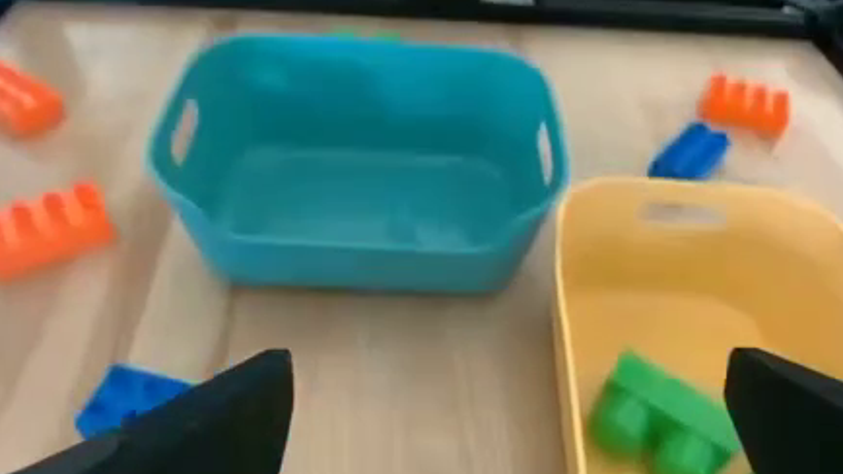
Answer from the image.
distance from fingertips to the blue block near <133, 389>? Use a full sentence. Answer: Measured at the fingertips, my distance to the blue block near <133, 389> is 22.0 cm.
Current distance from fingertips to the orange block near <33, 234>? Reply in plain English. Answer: Distance from the fingertips to the orange block near <33, 234>: 31.7 cm.
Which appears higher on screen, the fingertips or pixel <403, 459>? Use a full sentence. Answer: The fingertips are higher in the image.
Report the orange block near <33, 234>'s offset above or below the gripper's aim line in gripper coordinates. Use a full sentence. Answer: The up/down offset of the orange block near <33, 234> from the tool axis, in the gripper's frame, is 4.4 cm down.
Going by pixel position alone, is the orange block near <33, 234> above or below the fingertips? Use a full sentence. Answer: The orange block near <33, 234> appears above the fingertips in the shot.
